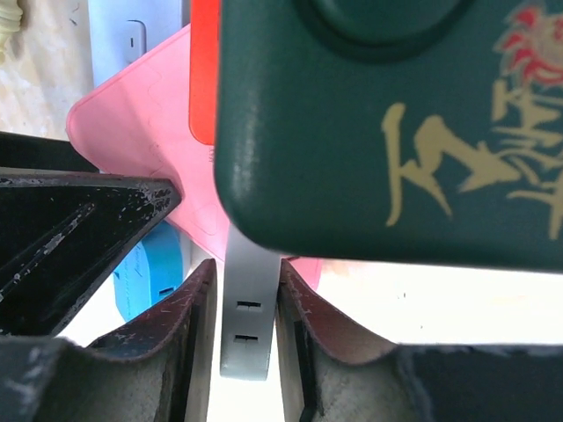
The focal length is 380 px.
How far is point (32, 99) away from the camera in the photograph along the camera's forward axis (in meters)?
0.248

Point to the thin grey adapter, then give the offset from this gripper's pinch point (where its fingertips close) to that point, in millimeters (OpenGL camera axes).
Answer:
[245,317], offset (3, -13, 27)

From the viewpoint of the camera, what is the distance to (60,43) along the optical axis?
0.737 feet

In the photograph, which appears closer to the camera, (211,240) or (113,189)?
(113,189)

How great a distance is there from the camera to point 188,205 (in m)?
0.164

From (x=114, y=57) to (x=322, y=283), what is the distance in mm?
153

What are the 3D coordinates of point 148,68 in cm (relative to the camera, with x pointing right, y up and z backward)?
(-5.2, 5.5, -14.4)

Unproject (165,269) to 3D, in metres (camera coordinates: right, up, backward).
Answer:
(-0.050, -0.025, -0.161)

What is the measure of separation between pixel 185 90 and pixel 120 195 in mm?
48

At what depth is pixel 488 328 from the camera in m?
0.182

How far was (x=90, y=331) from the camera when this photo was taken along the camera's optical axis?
30.3cm

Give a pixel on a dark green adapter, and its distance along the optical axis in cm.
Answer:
(428, 132), 5.8 cm

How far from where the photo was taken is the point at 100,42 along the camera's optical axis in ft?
0.556

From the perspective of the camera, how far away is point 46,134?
0.253 metres

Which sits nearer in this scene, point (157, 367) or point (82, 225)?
point (157, 367)

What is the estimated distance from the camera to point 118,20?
16.5 cm

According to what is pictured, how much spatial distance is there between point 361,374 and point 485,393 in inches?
0.57

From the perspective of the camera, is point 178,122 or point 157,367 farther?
point 178,122
